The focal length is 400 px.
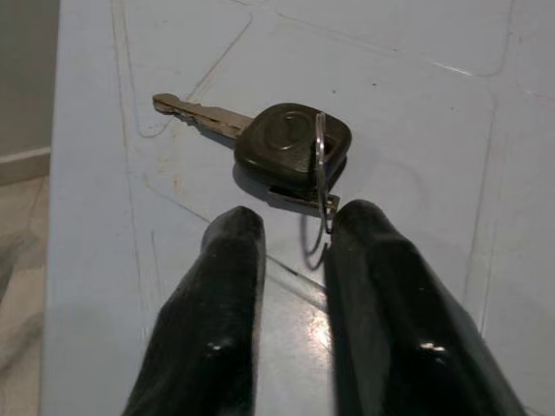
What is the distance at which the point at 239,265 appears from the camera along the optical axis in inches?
3.20

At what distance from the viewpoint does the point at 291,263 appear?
4.27 inches

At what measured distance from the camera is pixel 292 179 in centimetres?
11.3

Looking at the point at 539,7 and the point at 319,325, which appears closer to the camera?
the point at 319,325

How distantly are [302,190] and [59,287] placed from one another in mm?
71

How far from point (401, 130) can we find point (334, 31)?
64mm

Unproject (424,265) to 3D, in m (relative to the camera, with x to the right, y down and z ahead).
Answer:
(0.029, 0.011, 0.081)

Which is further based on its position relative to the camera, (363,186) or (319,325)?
(363,186)

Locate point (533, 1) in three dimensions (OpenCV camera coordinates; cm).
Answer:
(11.7, -9.4, 18.3)

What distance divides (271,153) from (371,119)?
0.145 ft

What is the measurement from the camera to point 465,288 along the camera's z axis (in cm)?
10.5

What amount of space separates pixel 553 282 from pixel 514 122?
0.198 feet

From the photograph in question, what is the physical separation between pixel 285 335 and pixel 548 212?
8.5cm

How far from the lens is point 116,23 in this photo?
0.180 meters

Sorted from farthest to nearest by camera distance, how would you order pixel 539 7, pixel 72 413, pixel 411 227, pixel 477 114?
pixel 539 7, pixel 477 114, pixel 411 227, pixel 72 413

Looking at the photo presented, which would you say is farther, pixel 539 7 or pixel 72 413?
pixel 539 7

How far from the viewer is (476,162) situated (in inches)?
5.07

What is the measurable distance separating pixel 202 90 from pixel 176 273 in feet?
0.252

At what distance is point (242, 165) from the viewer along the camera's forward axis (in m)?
0.121

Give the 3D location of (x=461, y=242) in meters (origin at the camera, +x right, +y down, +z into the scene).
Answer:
(0.051, 0.009, 0.112)

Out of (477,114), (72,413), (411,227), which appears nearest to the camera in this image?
(72,413)

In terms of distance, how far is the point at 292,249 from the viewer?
111 millimetres

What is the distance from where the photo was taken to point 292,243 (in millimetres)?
112
